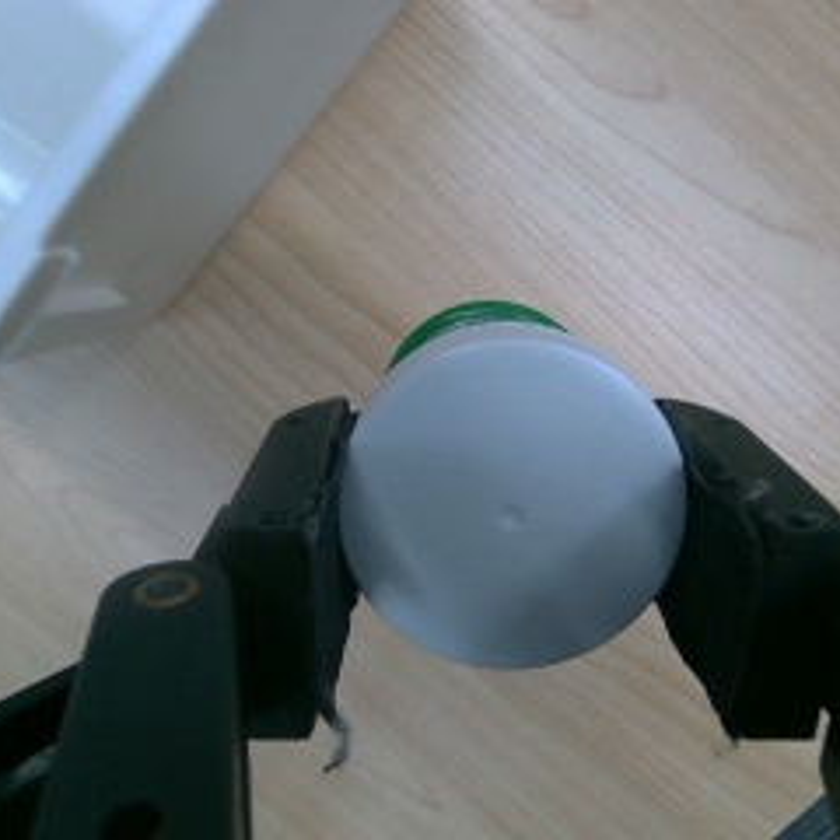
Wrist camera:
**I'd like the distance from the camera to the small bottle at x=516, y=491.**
~86 mm

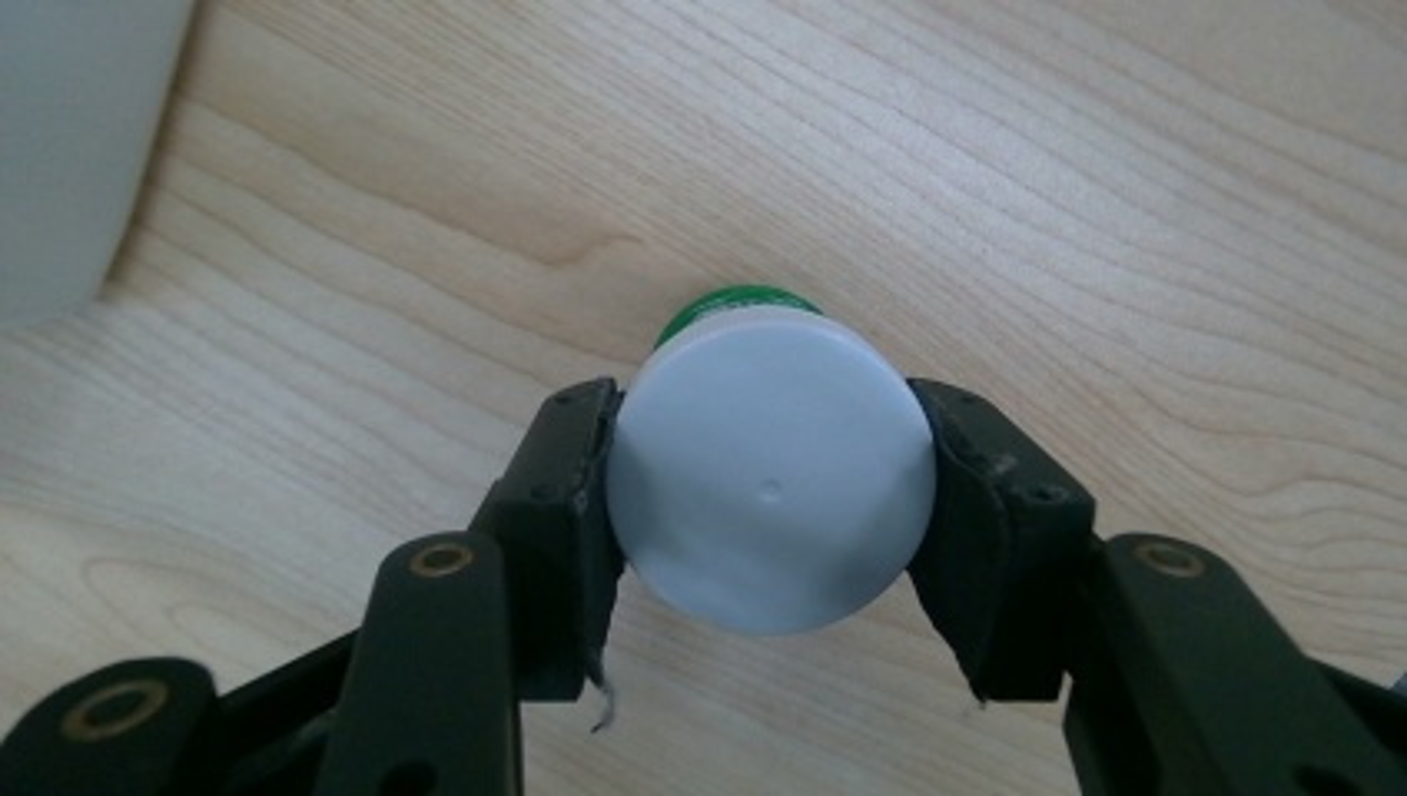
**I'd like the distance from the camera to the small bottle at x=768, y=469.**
~85 mm

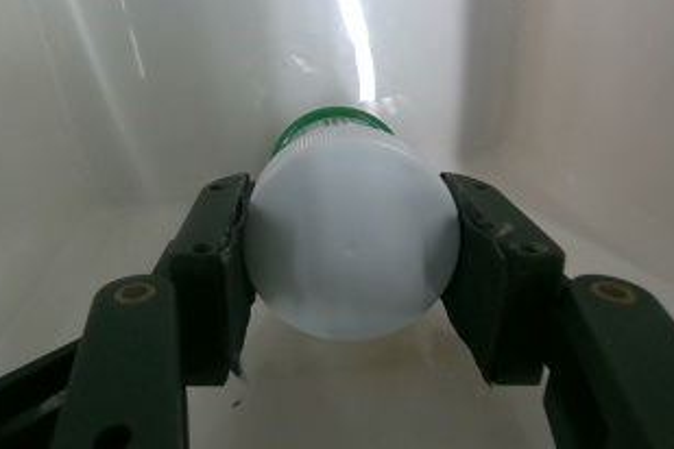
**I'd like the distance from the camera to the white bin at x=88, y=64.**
~146 mm

